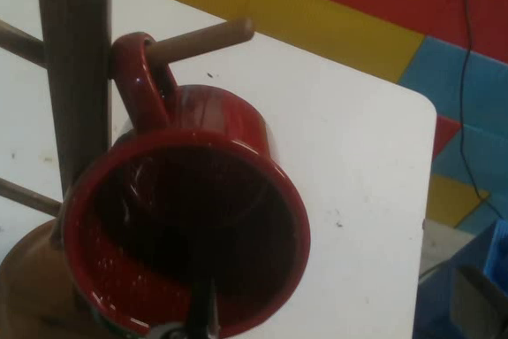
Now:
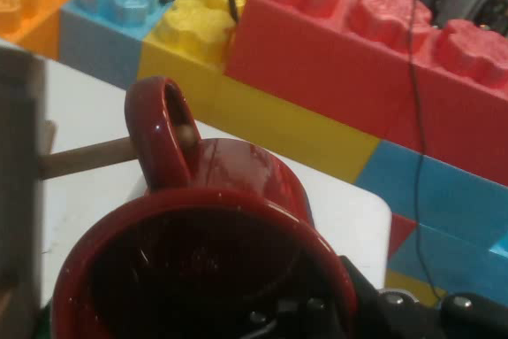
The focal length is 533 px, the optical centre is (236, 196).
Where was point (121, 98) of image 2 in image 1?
[157, 4]
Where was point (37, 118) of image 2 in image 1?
[106, 15]
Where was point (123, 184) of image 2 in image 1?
hidden
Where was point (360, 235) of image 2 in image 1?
[404, 136]
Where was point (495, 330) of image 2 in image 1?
moved
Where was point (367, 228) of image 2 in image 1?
[412, 129]
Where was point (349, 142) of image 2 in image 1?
[392, 40]
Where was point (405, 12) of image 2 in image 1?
out of view
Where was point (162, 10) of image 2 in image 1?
out of view
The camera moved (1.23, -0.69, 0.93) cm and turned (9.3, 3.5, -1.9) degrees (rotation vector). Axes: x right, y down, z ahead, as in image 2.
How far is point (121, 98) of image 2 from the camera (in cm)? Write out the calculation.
Match in image 1: (157, 4)
Lens distortion: small
With the camera's turn undone = (157, 4) rotated by (-9.3, -3.5, 1.9) degrees = (132, 93)
Parallax in x = 132 - 121 = 11 px
Pixels from centre = 132 - 236 = -104 px
Depth = (focal length · move right - pixels from centre · move ahead) / parallax = (533 · 1.23 - (-104) · 0.93) / 11 = (655.59 - (-96.72)) / 11 = 752.31 / 11 = 68.4 cm
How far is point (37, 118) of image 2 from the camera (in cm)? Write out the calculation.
Match in image 1: (106, 15)
Lens distortion: small
With the camera's turn undone = (106, 15) rotated by (-9.3, -3.5, 1.9) degrees = (82, 101)
Parallax in x = 82 - 37 = 45 px
Pixels from centre = 82 - 236 = -154 px
Depth = (focal length · move right - pixels from centre · move ahead) / parallax = (533 · 1.23 - (-154) · 0.93) / 45 = (655.59 - (-143.22)) / 45 = 798.81 / 45 = 17.8 cm
